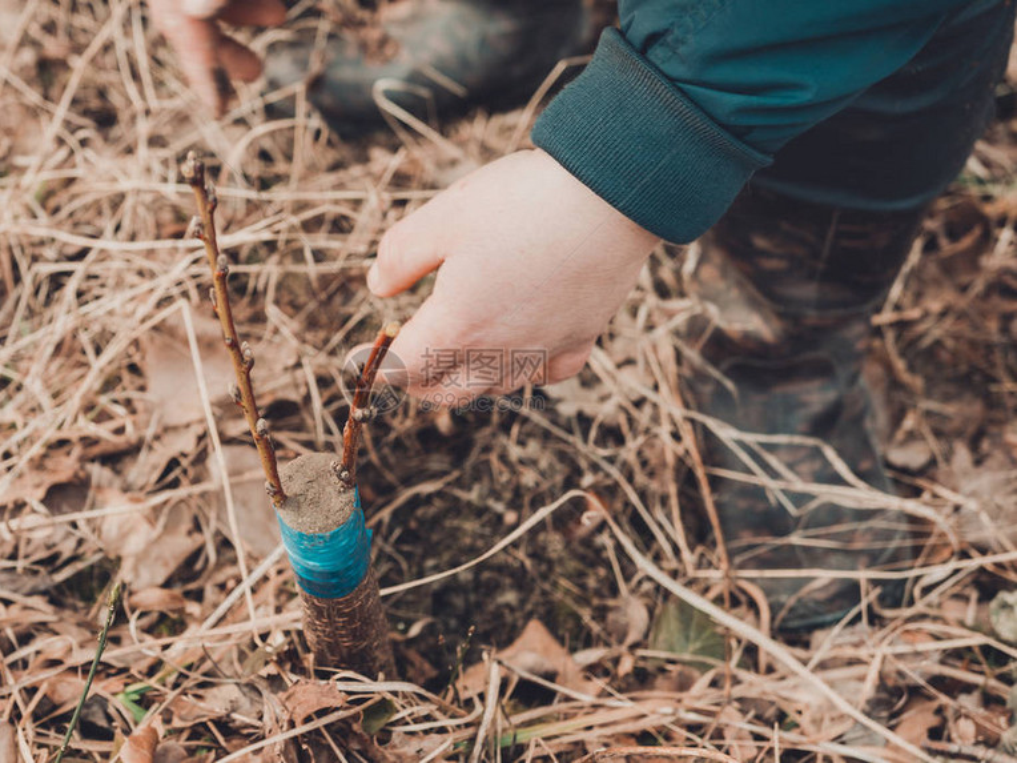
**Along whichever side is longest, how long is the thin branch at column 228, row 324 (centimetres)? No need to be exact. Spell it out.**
Thirteen centimetres

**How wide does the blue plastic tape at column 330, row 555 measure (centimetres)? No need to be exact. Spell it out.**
Four centimetres

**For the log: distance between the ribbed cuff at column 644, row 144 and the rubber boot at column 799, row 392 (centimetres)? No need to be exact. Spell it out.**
Thirty-four centimetres

